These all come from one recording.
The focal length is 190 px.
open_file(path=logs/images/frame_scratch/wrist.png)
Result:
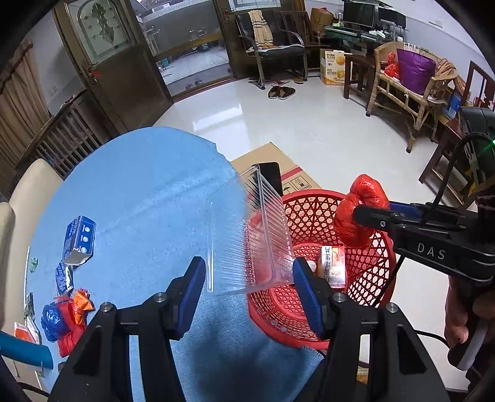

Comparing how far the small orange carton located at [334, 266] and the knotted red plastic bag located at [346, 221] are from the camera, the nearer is the knotted red plastic bag.
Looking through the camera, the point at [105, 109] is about 116.4 centimeters away.
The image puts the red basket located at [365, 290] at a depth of 25.5 centimeters.
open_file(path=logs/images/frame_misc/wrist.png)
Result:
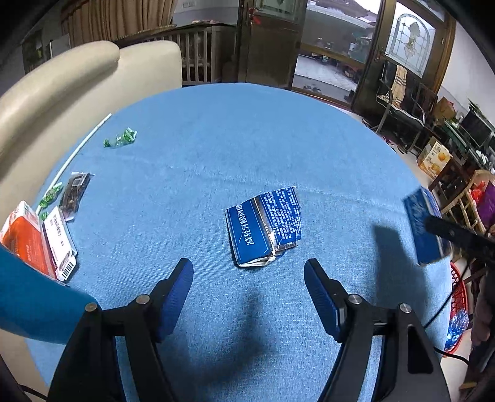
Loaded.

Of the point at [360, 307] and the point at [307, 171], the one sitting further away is the point at [307, 171].
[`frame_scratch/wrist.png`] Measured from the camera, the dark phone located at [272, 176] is 49.1 centimeters away.
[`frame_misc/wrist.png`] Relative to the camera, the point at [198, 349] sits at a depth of 13.5 centimeters.
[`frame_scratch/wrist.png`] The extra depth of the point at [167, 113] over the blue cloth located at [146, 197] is 161.2 centimeters.
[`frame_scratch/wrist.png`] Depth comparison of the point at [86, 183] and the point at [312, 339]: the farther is the point at [86, 183].
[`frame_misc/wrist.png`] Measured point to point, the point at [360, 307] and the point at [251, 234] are 13.3 centimeters apart.
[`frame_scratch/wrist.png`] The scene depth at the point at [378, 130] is 112.3 centimeters.
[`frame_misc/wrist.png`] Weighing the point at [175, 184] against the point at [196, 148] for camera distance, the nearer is the point at [175, 184].
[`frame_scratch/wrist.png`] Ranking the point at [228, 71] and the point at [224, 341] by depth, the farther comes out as the point at [228, 71].
